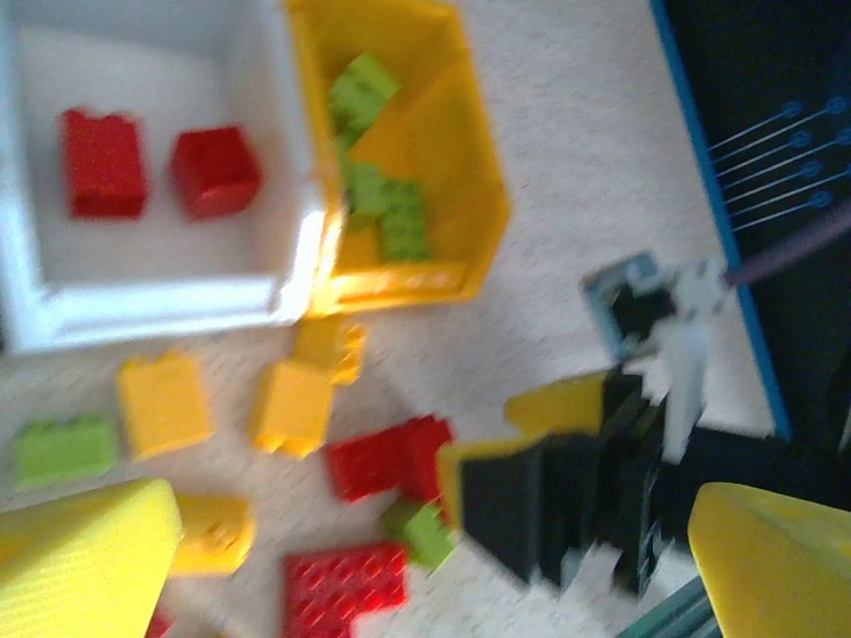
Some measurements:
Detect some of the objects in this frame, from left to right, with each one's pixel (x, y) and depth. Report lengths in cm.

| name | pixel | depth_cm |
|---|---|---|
| green toy brick | [47, 453] | 19.8 |
| red toy brick | [107, 178] | 22.8 |
| yellow toy brick | [162, 400] | 22.4 |
| white plastic bin | [174, 65] | 29.2 |
| red toy brick | [214, 172] | 24.8 |
| yellow toy brick | [218, 536] | 22.4 |
| yellow toy brick | [294, 399] | 25.7 |
| red toy brick | [326, 592] | 25.4 |
| yellow toy brick | [337, 346] | 27.8 |
| red toy brick | [359, 468] | 27.8 |
| green toy brick | [370, 202] | 30.4 |
| green toy brick | [403, 225] | 34.1 |
| green toy brick | [419, 527] | 27.8 |
| yellow plastic bin | [435, 132] | 34.0 |
| yellow toy brick | [450, 457] | 22.4 |
| yellow toy brick | [571, 404] | 28.0 |

